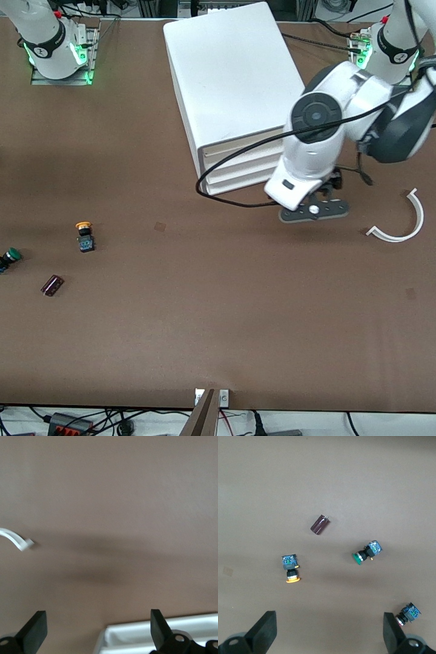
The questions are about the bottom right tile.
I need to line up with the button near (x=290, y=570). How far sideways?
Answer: 13.7 cm to the left
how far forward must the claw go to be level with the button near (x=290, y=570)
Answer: Approximately 35.5 cm
